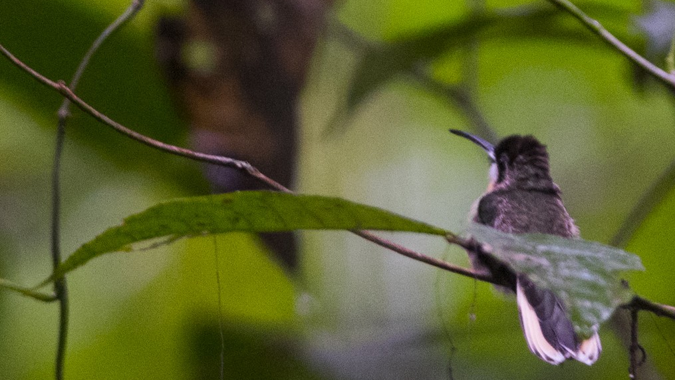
If you measured straight from the hummingbird @ (524, 214) to the spot at pixel (139, 377) with a ruler, what would you get? No need to be exact.
roughly 20cm
What depth would a depth sensor at the camera report for the spot at pixel (139, 377)? No need to be exact.
roughly 48cm
Check whether the distance from the camera to the hummingbird @ (524, 214) exceeds 70cm. True or false?
false
What depth does the camera see the spot at pixel (10, 197) at? No need to be exact.
roughly 47cm
